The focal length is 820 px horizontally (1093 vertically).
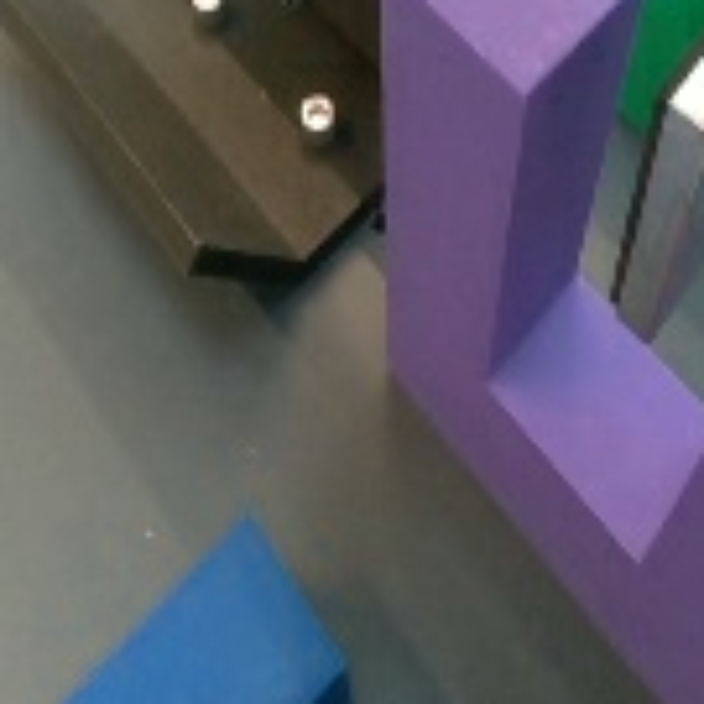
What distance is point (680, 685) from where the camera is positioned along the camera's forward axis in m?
0.162

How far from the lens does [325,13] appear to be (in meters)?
0.244

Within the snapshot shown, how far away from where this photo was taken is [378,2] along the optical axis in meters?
0.219

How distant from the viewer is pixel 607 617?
0.573ft

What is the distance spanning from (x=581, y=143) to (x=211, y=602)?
9.3 cm

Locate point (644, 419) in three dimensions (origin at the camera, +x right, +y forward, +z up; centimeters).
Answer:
(5.9, 16.2, -1.0)

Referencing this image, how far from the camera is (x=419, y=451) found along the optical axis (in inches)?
7.86

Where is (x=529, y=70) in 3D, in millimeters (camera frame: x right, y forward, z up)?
(25, 112, 30)

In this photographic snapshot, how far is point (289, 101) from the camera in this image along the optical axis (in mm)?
235

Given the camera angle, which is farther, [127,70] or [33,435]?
[127,70]

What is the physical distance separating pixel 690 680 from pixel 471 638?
47 millimetres

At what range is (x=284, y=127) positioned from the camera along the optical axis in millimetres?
232

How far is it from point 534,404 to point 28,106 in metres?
0.169

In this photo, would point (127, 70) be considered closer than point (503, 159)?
No

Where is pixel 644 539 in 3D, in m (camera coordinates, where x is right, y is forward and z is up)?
(0.056, 0.153, -0.027)

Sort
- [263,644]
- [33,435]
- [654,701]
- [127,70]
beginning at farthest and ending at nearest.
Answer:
[127,70] → [33,435] → [654,701] → [263,644]

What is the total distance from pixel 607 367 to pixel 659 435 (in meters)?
0.015

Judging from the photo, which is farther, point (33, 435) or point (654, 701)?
point (33, 435)

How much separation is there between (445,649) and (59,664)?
0.084 metres

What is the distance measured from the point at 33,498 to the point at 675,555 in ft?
0.475

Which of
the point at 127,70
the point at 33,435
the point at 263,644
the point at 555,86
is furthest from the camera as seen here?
the point at 127,70

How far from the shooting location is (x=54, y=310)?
8.67 inches

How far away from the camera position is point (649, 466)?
158mm
